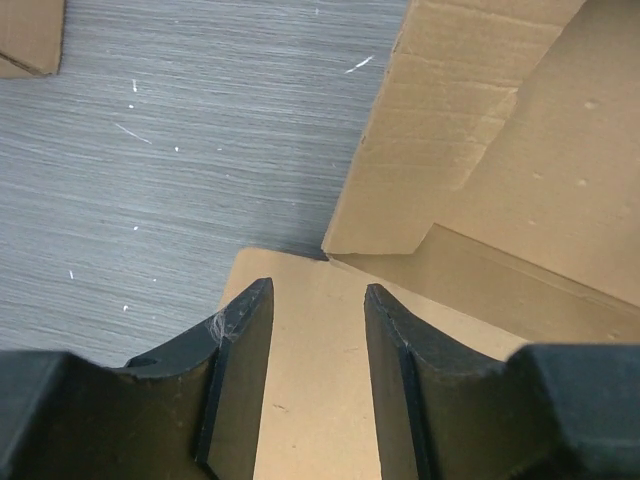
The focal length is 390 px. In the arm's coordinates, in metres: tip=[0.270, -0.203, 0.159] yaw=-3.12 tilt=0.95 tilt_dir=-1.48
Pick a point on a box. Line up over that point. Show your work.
Box: pixel (32, 24)
Where the gripper would land: (336, 276)
Gap right in the picture ≈ -0.241 m
Gap up in the picture ≈ 0.196 m
Picture right, in the arm's axes = (cos(yaw), sin(yaw)) = (cos(-3.12), sin(-3.12)) = (-1.000, -0.022)
Picture up, in the arm's axes = (-sin(yaw), cos(yaw)) = (0.022, -1.000)
Move = gap right × picture right + gap up × picture up = -0.241 × (-1.000, -0.022) + 0.196 × (0.022, -1.000) = (0.245, -0.191) m
New position = tip + move = (0.270, -0.203) + (0.245, -0.191) = (0.515, -0.394) m
Length of the move = √(0.245² + (-0.191)²) = 0.311 m
Lined up already (within 0.02 m)? 0.311 ≥ 0.02, so no
